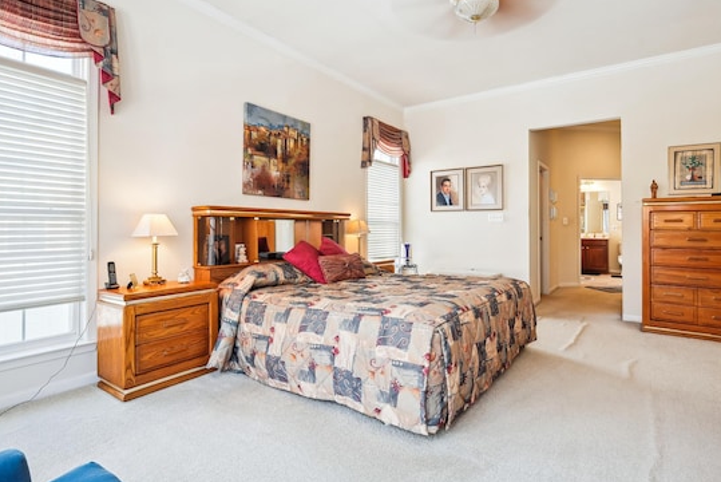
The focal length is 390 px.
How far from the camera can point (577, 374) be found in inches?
118

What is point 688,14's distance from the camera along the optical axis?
11.6 ft

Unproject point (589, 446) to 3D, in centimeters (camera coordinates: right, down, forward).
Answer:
(116, 104, 200)

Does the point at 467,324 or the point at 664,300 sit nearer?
the point at 467,324

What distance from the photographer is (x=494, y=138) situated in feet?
18.1

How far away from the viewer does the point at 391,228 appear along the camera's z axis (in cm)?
614

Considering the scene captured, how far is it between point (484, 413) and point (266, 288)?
1824 mm

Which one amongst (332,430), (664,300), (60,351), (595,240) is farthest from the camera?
(595,240)

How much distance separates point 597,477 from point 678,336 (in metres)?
3.16

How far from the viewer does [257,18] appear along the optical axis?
3.66 metres

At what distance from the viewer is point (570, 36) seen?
3.92 metres

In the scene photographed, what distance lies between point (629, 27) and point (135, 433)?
5144 millimetres

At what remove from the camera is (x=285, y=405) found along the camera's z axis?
249cm

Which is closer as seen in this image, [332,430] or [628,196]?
[332,430]

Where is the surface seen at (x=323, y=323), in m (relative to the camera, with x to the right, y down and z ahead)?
(-0.23, 0.52, 2.48)

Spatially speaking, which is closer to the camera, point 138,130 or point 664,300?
point 138,130

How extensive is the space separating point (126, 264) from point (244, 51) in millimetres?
2289

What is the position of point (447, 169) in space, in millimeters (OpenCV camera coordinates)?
(1311, -1079, 5922)

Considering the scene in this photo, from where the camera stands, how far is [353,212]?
17.5 feet

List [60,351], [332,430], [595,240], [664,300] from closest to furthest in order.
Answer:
[332,430], [60,351], [664,300], [595,240]

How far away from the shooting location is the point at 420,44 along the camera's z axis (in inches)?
163

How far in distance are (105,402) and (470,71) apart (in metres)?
4.87

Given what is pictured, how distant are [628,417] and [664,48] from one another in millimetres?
3979
